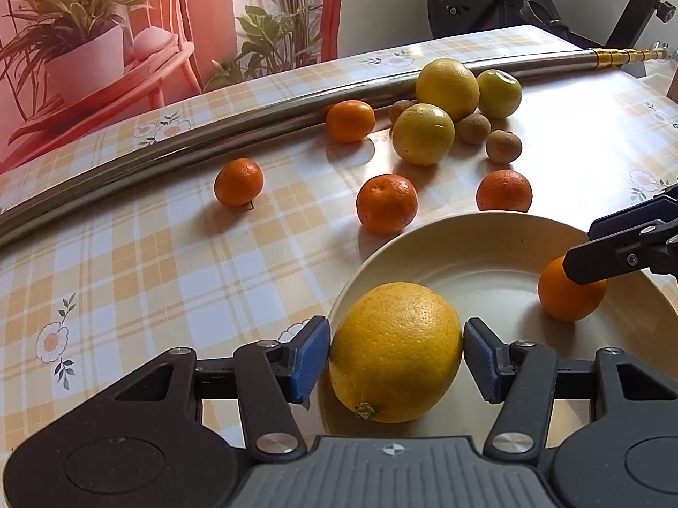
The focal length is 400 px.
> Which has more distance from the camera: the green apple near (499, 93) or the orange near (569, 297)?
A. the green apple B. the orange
A
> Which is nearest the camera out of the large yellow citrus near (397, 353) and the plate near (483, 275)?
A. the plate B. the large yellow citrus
B
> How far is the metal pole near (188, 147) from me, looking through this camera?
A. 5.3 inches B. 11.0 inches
B
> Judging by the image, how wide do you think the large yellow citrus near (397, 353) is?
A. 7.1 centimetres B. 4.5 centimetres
B
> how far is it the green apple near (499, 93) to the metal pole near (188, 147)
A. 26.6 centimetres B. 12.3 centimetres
A
